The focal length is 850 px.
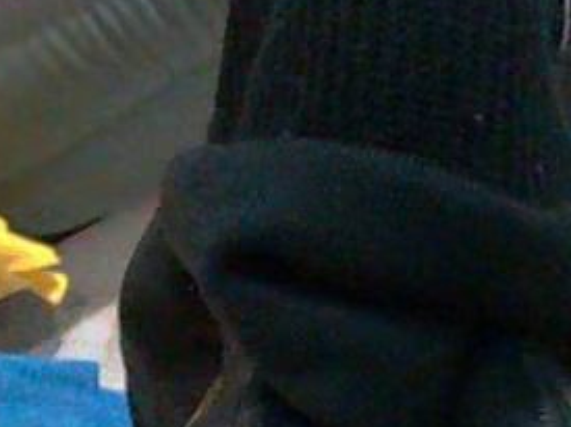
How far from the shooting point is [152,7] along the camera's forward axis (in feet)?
2.586

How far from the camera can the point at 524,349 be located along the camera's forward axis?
0.070 metres

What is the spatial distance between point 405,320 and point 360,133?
0.017 metres

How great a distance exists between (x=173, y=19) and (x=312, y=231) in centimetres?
77.0

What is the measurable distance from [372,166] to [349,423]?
0.021 m

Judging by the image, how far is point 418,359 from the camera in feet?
0.221

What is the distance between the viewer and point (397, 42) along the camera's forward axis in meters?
0.075

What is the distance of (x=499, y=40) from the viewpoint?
2.99 inches

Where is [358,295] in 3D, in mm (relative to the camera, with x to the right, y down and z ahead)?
(6, 7, 69)

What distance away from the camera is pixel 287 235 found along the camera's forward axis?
68 mm

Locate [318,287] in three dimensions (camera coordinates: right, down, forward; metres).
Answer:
(0.003, 0.006, 0.069)

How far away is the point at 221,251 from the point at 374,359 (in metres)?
0.015

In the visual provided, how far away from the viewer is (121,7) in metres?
0.778

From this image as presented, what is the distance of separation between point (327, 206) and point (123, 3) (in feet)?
2.459

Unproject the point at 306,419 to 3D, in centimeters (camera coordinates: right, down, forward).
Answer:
(0.2, 1.6, 6.5)

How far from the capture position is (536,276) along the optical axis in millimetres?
71

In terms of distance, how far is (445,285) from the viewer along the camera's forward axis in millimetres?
69
